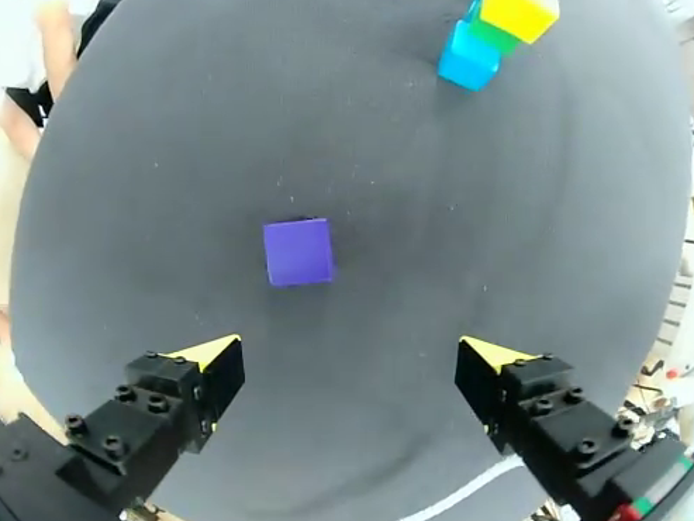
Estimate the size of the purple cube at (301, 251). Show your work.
Actual size ≈ 3.1 cm
Edges: (266, 255), (330, 249)
Size in pixels = √((330 − 266)² + (255 − 249)²) = 64 px
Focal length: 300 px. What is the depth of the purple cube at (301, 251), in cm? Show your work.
Depth = focal length × actual size / size in pixels = 300 × 3.1 / 64 = 14.5 cm
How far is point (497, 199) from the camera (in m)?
0.171
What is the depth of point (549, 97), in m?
0.171
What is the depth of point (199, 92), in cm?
16.5
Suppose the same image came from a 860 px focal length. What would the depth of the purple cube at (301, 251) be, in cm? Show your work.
Depth = focal length × actual size / size in pixels = 860 × 3.1 / 64 = 41.7 cm
